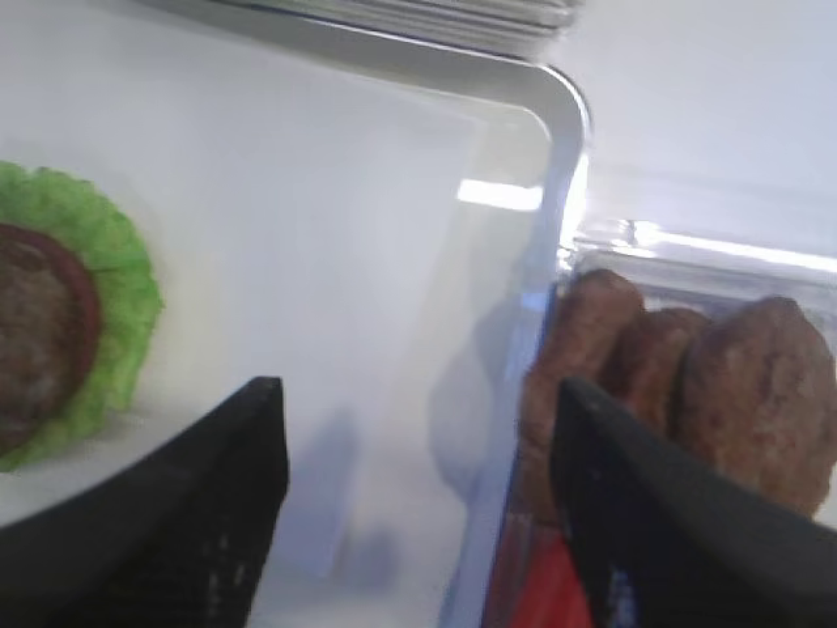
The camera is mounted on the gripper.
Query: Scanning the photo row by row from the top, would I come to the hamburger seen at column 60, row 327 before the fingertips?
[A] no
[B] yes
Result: B
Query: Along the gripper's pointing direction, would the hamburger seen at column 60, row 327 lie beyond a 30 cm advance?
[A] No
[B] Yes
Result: A
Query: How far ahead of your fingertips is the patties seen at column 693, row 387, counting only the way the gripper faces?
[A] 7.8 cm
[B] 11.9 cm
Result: A
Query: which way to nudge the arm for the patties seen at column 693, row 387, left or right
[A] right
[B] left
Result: A
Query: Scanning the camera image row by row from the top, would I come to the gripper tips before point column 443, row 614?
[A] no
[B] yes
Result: B
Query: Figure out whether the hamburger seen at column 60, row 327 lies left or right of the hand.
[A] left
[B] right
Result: A
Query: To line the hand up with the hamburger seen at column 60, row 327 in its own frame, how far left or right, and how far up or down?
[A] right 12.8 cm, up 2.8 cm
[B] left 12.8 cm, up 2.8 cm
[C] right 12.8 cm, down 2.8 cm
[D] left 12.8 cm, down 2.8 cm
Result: D
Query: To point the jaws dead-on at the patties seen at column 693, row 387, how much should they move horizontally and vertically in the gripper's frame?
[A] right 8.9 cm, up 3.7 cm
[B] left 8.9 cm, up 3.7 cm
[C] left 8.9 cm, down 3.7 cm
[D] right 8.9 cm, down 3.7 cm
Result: D
